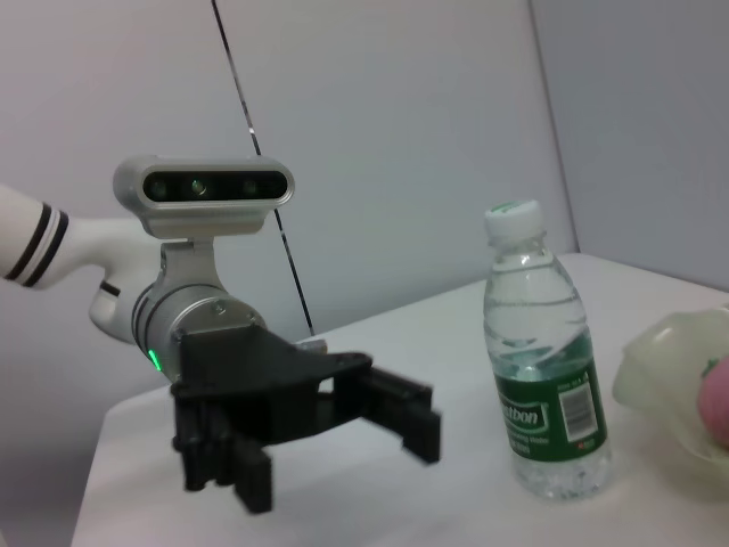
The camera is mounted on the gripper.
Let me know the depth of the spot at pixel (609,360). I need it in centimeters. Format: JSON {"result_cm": 57.3}
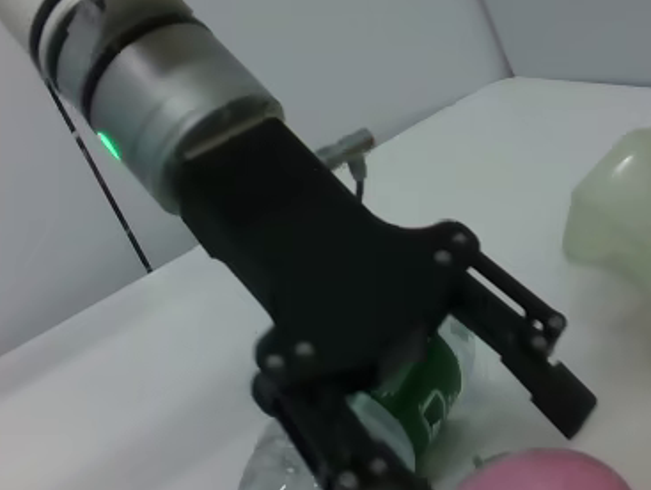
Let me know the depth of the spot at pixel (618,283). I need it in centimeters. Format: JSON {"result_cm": 53.3}
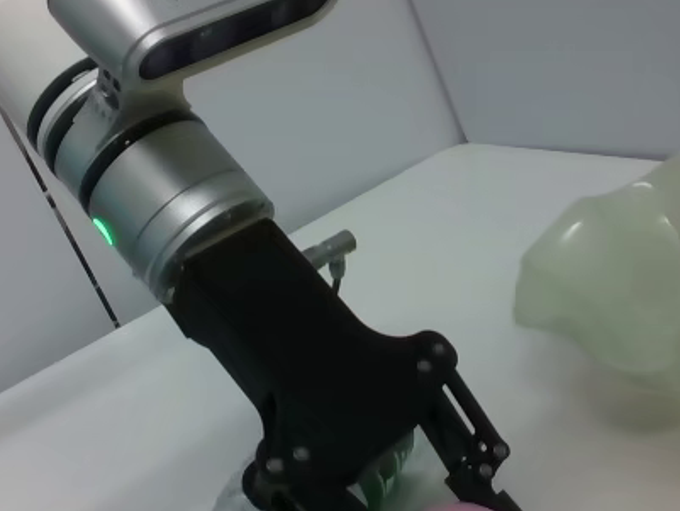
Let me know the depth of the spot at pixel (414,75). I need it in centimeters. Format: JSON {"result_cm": 92.7}
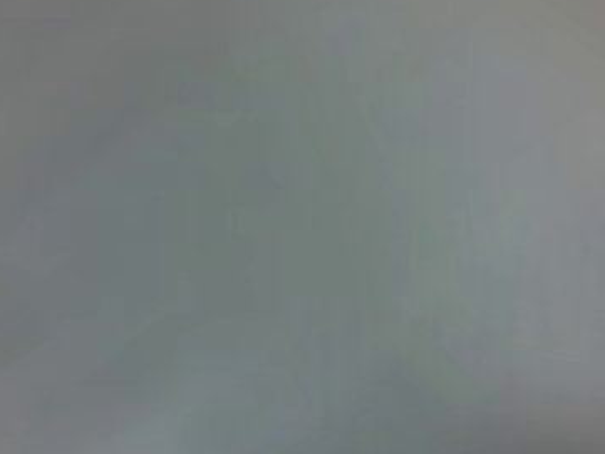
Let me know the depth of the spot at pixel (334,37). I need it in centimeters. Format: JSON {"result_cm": 23.2}
